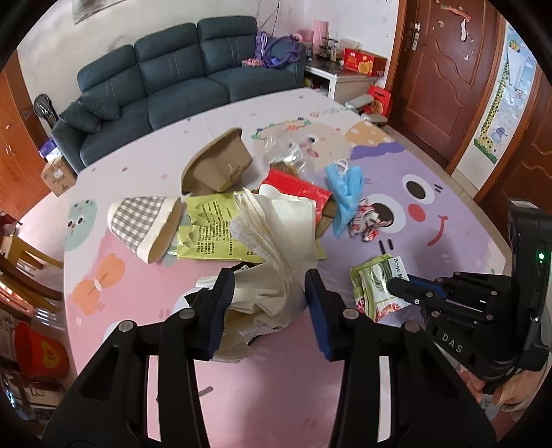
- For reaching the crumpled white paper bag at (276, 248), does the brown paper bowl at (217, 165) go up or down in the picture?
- Down.
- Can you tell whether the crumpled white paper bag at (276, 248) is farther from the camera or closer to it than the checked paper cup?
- Closer.
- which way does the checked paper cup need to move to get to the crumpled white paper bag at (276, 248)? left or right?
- Right.
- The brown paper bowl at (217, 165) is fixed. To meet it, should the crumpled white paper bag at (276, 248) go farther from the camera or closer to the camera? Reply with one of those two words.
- Farther.
